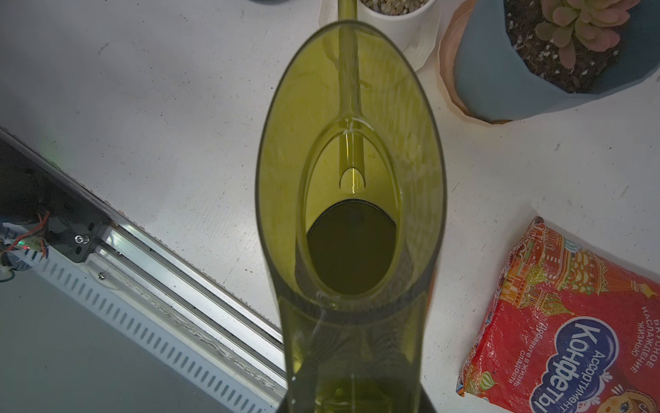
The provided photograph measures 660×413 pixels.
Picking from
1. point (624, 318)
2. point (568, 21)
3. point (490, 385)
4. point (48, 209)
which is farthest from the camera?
point (48, 209)

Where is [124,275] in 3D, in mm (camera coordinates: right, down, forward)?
(-261, 83, 318)

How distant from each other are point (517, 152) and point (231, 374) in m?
0.444

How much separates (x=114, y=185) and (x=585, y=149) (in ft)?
1.888

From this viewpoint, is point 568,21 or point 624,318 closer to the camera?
point 568,21

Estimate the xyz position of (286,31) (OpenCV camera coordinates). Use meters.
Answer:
(-0.051, -0.190, 0.303)

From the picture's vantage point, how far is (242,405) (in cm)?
31.7

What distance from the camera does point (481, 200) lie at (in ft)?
0.981

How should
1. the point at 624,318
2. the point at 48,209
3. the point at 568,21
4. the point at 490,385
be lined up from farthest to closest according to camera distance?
the point at 48,209 → the point at 624,318 → the point at 568,21 → the point at 490,385

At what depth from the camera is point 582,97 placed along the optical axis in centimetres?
17.1

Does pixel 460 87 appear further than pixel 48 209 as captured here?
No

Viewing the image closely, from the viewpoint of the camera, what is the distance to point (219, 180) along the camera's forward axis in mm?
312

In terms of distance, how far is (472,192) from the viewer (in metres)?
0.299

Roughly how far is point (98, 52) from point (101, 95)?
0.150 feet

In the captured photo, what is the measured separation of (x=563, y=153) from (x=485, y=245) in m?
0.136

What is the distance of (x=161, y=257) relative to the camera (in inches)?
12.81

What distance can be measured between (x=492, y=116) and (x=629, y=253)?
0.255m

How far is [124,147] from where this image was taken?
31.6cm

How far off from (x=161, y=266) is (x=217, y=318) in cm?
9.5

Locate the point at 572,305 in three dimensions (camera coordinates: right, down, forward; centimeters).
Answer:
(26.8, 10.2, 25.9)

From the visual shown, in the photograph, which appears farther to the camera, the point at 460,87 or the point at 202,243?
the point at 202,243

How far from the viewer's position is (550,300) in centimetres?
26.4

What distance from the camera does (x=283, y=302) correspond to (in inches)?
2.53
